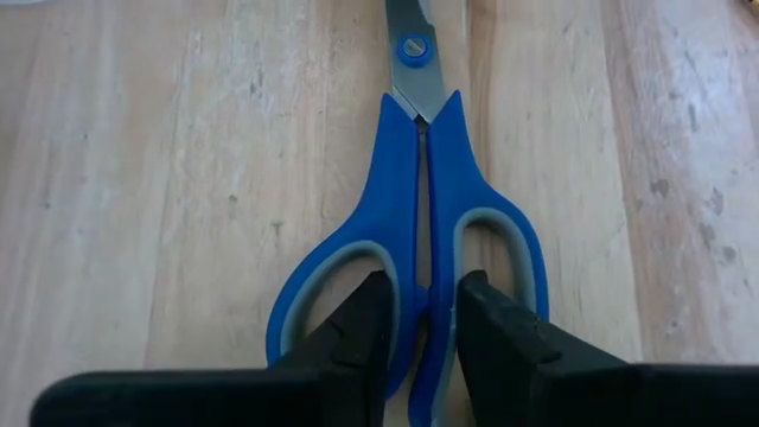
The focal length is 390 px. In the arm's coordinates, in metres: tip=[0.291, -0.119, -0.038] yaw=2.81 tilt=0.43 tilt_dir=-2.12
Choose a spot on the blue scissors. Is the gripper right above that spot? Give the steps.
Blue scissors: pixel (415, 254)
Going straight down, the gripper lands at: (418, 284)
Error right in the picture ~ -0.004 m
Error up in the picture ~ 0.009 m
Picture right, in the arm's axes = (cos(yaw), sin(yaw)) = (cos(2.81), sin(2.81)) = (-0.946, 0.326)
Picture up, in the arm's axes = (-sin(yaw), cos(yaw)) = (-0.326, -0.946)
Move = error right * picture right + error up * picture up = -0.004 * (-0.946, 0.326) + 0.009 * (-0.326, -0.946) = (0.001, -0.010) m
Goal = tip + move = (0.291, -0.119) + (0.001, -0.010) = (0.292, -0.129) m
Distance to move = sqrt(0.001**2 + (-0.010)**2) = 0.010 m
Lined up (within 0.02 m)? 0.010 < 0.02, so yes
